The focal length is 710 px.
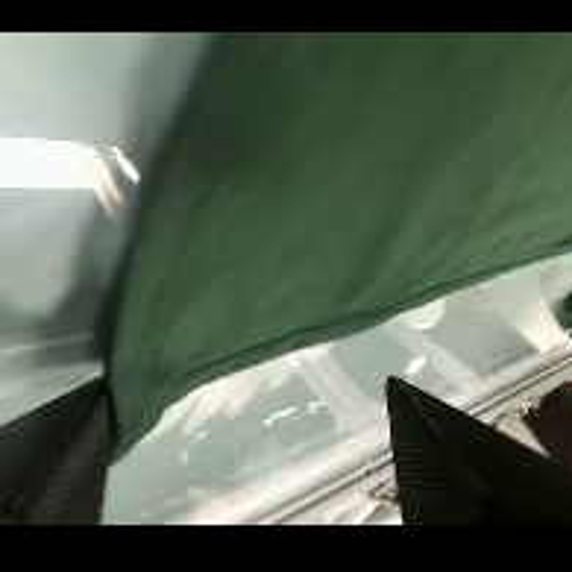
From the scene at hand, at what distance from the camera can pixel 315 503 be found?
0.42 meters

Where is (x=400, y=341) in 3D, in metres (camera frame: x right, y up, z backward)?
(0.050, -0.024, -0.308)

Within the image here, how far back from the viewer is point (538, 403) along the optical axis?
65.6 centimetres

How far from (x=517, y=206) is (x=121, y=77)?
19.6 centimetres

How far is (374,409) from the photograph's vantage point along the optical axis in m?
0.36

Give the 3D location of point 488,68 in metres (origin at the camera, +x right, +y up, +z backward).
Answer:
(0.054, 0.058, -0.191)

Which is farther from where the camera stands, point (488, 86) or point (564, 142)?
point (564, 142)

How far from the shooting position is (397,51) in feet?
0.53

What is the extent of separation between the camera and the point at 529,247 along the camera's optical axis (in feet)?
1.05

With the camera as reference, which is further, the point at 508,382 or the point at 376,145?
the point at 508,382

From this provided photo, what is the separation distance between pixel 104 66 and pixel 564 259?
1.001 ft

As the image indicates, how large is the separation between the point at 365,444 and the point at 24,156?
0.31 metres

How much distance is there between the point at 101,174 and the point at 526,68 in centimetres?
13.1

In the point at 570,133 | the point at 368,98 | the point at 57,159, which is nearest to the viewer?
the point at 57,159

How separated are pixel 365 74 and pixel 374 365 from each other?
6.72 inches

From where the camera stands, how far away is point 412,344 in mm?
320

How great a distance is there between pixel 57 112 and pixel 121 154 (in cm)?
1.8

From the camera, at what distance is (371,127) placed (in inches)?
7.00

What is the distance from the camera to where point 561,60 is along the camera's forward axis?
21.3cm

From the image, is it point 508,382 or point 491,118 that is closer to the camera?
point 491,118

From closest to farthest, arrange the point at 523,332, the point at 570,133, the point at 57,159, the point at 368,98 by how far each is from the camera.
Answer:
the point at 57,159, the point at 368,98, the point at 570,133, the point at 523,332

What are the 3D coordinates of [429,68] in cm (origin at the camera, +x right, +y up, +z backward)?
(3.5, 5.3, -17.5)

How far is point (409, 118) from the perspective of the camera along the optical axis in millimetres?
185
